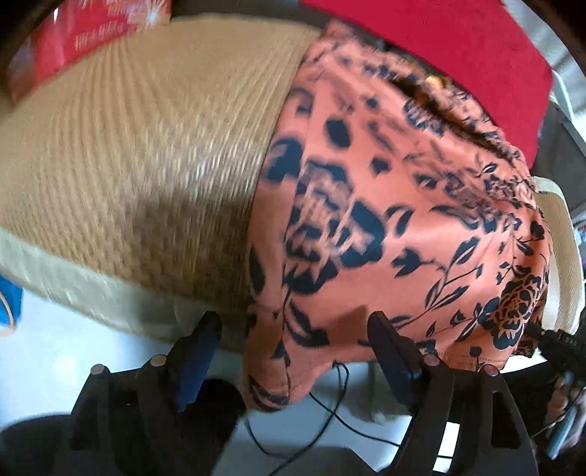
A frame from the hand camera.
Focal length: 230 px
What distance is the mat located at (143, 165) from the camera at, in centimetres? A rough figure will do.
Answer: 8 centimeters
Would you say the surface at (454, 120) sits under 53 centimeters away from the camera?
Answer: yes
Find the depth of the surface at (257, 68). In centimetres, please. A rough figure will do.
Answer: 13 centimeters
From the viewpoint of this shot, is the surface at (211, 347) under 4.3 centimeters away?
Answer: no
